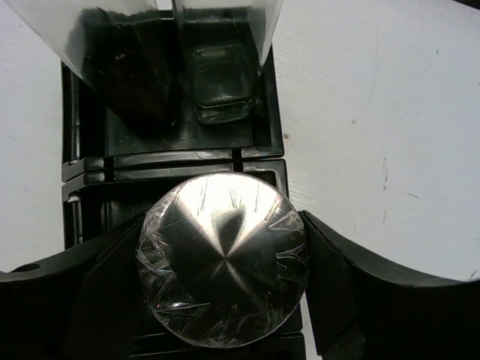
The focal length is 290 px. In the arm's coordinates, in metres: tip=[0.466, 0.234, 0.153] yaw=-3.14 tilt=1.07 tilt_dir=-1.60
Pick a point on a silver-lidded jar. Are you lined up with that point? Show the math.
Silver-lidded jar: at (221, 262)
Where the gripper would land if lowered straight down: (227, 217)
Error right in the image ~ -0.003 m
Error up in the image ~ -0.020 m
Image right, in the arm's axes = (cos(yaw), sin(yaw)) = (cos(-3.14), sin(-3.14)) = (-1.000, -0.002)
Image up, in the arm's axes = (-sin(yaw), cos(yaw)) = (0.002, -1.000)
Move = error right * image right + error up * image up = -0.003 * (-1.000, -0.002) + (-0.020) * (0.002, -1.000) = (0.003, 0.020) m
Target = tip + move = (0.466, 0.234) + (0.003, 0.020) = (0.469, 0.254) m
Distance to move = sqrt(0.003**2 + 0.020**2) = 0.02022 m
Lined up (within 0.02 m)? 0.02022 >= 0.02, so no
